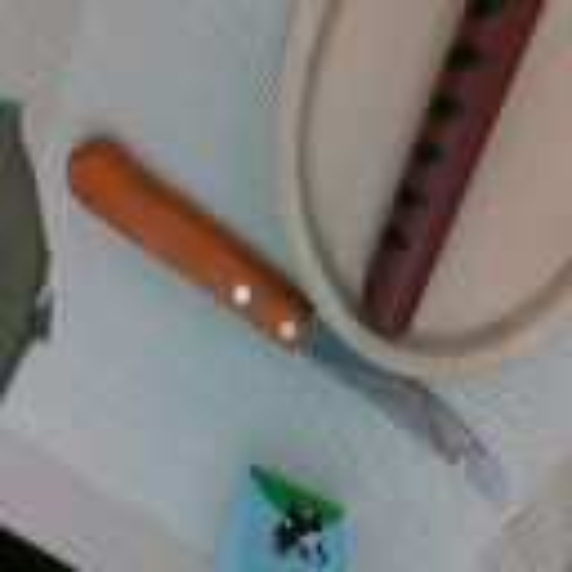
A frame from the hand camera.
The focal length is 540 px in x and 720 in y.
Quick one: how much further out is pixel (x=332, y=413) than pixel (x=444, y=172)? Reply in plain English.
by 57 mm

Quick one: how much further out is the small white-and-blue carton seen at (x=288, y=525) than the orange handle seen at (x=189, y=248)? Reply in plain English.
by 41 mm

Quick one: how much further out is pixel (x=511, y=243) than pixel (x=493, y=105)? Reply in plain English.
by 31 mm

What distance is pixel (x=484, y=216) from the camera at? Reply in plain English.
I'd estimate 196 mm.

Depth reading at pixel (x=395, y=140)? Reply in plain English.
Roughly 187 mm.

